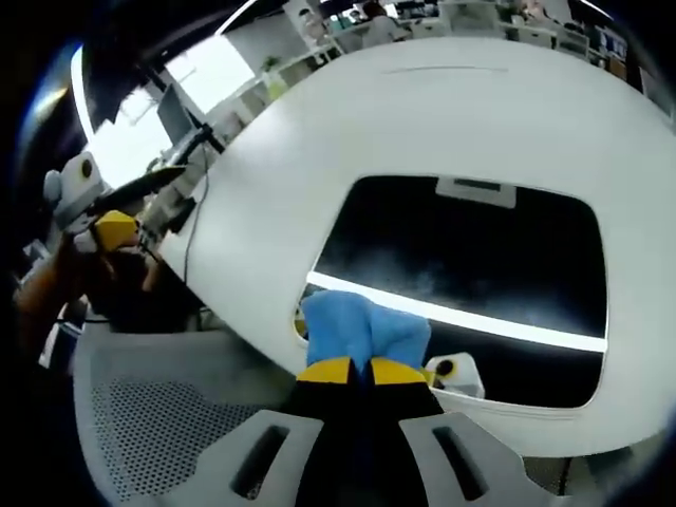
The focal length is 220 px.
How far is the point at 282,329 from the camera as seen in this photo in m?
0.170

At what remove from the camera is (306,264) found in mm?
191

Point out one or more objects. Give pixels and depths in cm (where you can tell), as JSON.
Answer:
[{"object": "mirror", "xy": [465, 264]}, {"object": "white table", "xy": [317, 137], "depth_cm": 30.9}, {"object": "grey mesh chair", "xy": [137, 423]}, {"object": "blue cleaning cloth", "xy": [364, 327], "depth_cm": 11.4}]

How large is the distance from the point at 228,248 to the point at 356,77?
0.522 meters

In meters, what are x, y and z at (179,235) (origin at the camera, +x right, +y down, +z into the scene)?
(-0.386, -0.053, 0.399)

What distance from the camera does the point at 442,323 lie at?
12.1 cm

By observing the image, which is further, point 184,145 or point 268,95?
point 268,95

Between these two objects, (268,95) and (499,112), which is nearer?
(499,112)

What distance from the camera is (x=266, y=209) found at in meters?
0.262

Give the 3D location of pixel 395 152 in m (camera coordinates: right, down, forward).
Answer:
(0.051, -0.114, 0.217)

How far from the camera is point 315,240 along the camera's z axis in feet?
0.657

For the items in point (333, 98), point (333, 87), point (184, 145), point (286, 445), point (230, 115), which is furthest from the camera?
point (230, 115)

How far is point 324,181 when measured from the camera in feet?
0.786

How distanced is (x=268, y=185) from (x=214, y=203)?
0.161 meters

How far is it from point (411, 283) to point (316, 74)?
966 mm

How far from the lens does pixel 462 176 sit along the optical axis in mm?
166

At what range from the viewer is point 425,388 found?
0.248ft

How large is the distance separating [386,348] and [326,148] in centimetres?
26.6
